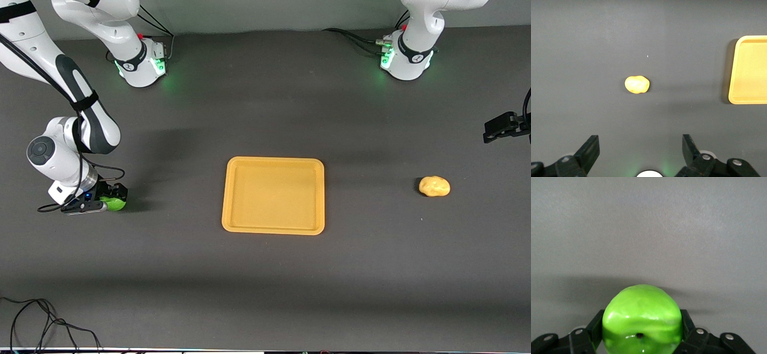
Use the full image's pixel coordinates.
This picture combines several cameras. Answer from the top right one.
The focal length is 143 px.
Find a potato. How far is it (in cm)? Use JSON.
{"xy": [637, 84], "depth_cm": 52.7}
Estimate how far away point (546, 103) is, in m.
0.605
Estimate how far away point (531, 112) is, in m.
0.615
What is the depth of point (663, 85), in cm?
58.6
